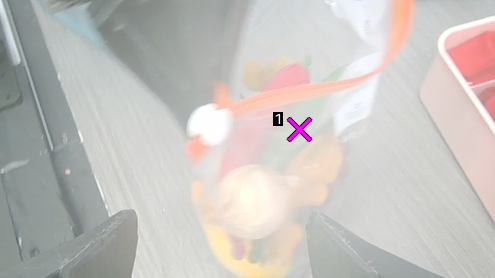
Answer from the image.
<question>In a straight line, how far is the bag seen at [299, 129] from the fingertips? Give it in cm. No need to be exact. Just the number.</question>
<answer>9</answer>
